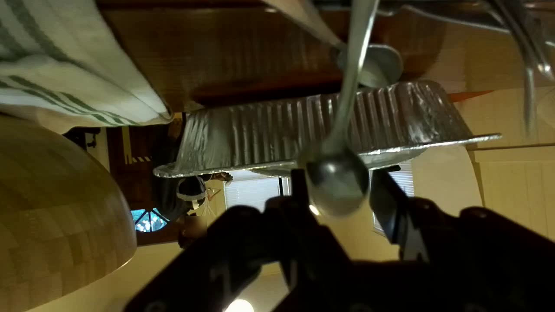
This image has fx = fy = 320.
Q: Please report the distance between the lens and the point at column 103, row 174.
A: 27.4 centimeters.
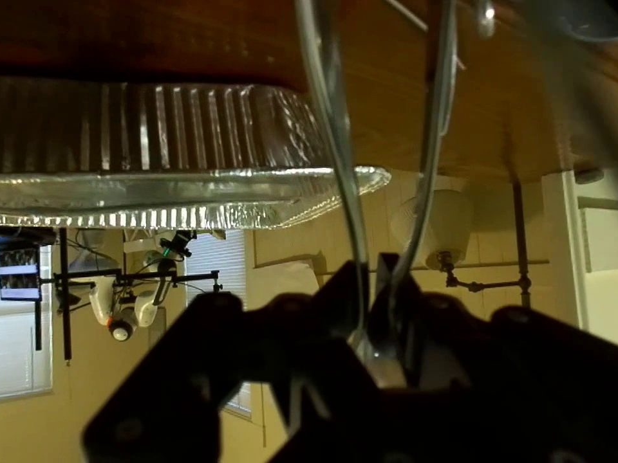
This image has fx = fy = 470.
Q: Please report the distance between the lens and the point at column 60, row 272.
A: 225.3 centimeters.
